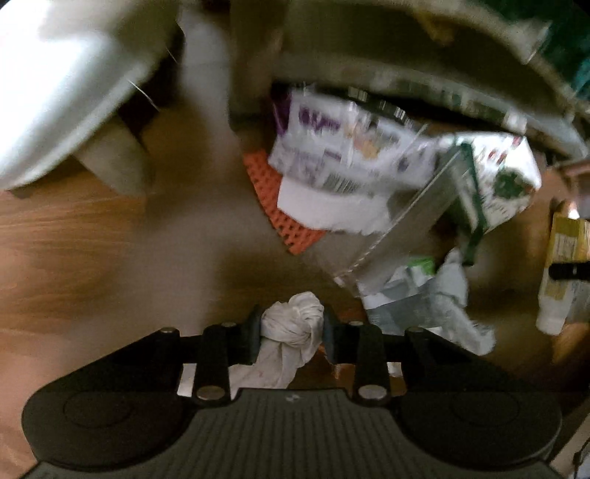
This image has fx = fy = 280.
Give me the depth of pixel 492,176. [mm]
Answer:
294
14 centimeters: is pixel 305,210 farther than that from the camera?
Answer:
Yes
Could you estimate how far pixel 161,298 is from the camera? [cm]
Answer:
24.0
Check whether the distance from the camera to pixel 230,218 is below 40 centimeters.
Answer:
Yes
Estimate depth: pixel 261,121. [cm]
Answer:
25.1
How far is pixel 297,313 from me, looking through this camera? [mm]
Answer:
135
